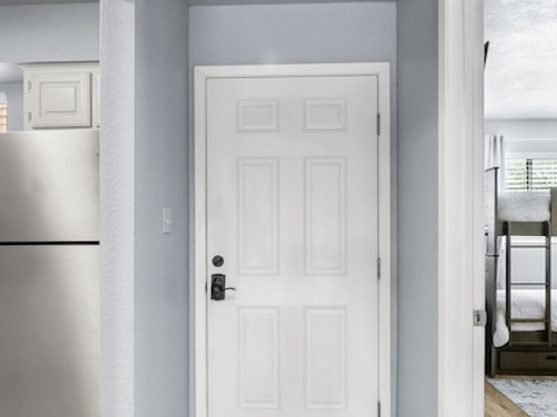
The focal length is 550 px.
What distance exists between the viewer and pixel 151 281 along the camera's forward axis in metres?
2.19

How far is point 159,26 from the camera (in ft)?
7.96

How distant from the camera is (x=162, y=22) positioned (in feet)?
8.13

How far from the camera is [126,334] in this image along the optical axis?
1.95 meters

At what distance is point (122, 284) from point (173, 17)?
1.40 meters

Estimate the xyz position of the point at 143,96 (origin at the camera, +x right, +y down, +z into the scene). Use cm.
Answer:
(-51, -42, 212)

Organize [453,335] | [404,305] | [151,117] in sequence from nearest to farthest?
[453,335], [151,117], [404,305]

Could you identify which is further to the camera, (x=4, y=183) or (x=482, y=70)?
(x=4, y=183)

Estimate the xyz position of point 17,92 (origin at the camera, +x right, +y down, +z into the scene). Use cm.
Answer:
(-162, -71, 351)

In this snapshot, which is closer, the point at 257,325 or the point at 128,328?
the point at 128,328

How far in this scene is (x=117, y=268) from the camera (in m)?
1.95

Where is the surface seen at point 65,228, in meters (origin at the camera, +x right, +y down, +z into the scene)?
(-0.92, 0.09, 2.39)

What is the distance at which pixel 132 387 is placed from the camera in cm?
194

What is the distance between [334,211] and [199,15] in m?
1.28

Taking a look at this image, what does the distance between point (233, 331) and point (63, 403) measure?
0.93m

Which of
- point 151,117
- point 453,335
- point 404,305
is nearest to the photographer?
point 453,335

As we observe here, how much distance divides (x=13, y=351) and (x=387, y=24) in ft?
8.05

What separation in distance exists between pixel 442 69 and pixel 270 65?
1234 millimetres

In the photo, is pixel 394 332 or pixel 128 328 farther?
pixel 394 332

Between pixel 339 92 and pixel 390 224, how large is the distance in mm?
750

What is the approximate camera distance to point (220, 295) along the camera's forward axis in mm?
2946

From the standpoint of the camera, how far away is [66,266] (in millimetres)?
2383

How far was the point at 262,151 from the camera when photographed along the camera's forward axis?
9.85ft
